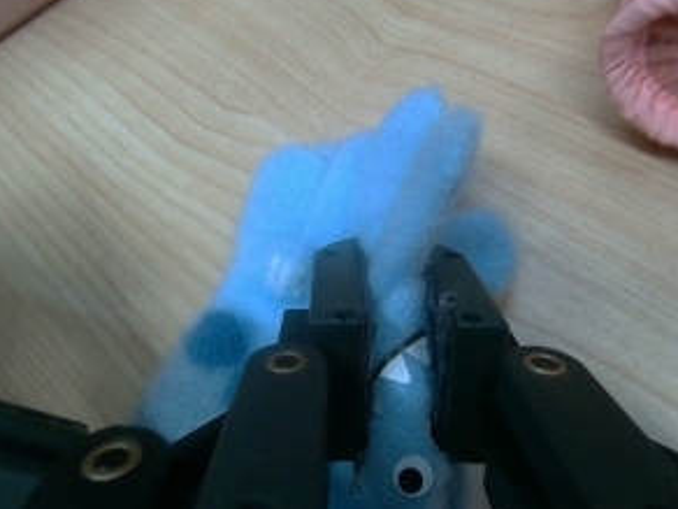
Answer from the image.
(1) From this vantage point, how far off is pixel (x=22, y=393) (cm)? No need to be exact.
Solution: Roughly 13cm from the viewpoint.
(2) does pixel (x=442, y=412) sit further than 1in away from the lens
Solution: Yes
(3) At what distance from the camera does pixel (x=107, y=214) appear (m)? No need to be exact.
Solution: Somewhere near 0.15m.
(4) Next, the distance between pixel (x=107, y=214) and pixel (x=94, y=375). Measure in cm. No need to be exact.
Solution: Roughly 5cm in a straight line.
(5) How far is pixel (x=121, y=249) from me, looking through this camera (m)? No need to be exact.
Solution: It's about 0.15m away.
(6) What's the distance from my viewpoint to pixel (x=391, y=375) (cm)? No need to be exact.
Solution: Around 8cm.
